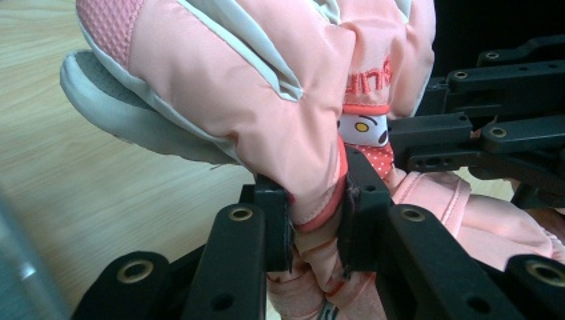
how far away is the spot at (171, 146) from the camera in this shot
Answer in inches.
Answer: 3.6 inches
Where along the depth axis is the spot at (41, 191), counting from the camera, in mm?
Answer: 225 millimeters
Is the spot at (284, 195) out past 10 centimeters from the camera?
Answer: no
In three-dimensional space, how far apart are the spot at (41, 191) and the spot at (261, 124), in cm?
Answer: 23.8 centimeters
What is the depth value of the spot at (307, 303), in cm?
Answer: 9.8 centimeters
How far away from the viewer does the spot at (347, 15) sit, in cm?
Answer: 9.2 centimeters
